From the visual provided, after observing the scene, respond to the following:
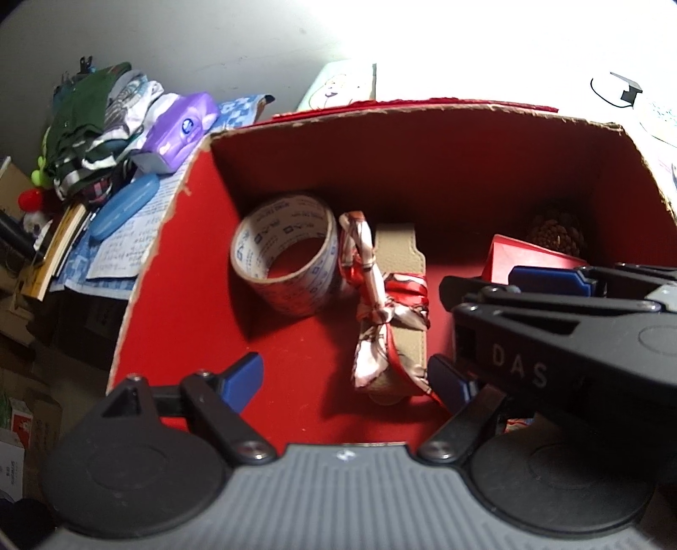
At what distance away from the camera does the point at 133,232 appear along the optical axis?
0.38m

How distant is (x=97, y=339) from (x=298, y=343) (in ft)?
3.76

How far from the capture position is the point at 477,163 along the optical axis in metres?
0.19

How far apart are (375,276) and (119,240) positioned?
0.40 meters

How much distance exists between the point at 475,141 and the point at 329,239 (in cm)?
11.6

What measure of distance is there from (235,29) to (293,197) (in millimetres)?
469

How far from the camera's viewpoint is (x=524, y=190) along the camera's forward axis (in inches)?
7.87

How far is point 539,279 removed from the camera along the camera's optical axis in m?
0.14

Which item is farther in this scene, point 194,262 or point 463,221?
point 463,221

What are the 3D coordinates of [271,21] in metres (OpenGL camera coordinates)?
(-0.131, 0.459, -0.404)

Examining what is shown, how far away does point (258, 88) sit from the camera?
541 millimetres

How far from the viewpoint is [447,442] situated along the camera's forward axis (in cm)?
6.3

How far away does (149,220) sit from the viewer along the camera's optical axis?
1.251 ft

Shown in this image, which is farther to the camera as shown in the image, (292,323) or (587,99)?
(587,99)

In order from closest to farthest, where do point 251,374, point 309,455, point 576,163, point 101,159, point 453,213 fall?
point 309,455
point 251,374
point 576,163
point 453,213
point 101,159

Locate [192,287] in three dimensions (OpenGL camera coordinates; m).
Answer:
(-0.094, -0.003, -0.178)

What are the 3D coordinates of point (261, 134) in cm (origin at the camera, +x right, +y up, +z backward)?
(-5.5, 9.7, -18.6)

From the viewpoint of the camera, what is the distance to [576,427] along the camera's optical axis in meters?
0.05

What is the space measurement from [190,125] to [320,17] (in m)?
0.29

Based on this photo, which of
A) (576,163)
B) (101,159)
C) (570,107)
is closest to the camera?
(576,163)

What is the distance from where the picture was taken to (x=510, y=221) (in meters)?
0.23

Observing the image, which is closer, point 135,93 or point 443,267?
point 443,267

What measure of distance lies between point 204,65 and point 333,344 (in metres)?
0.62
